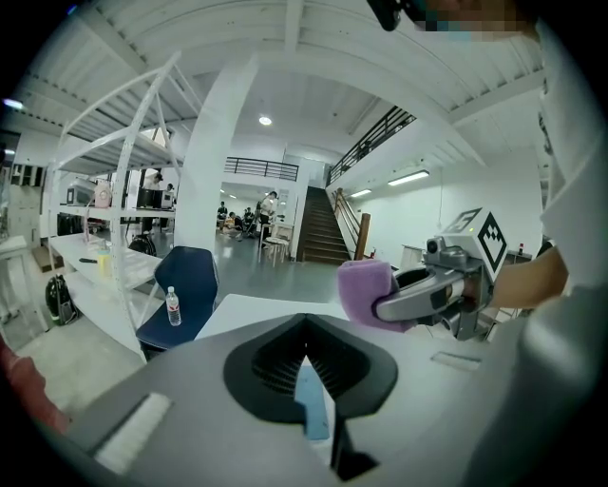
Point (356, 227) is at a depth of 3.45 m.
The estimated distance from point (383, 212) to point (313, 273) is 2.72 m.
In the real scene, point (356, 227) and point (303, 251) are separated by 1.54 m, point to point.
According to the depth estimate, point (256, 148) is 4.92 m from the camera.
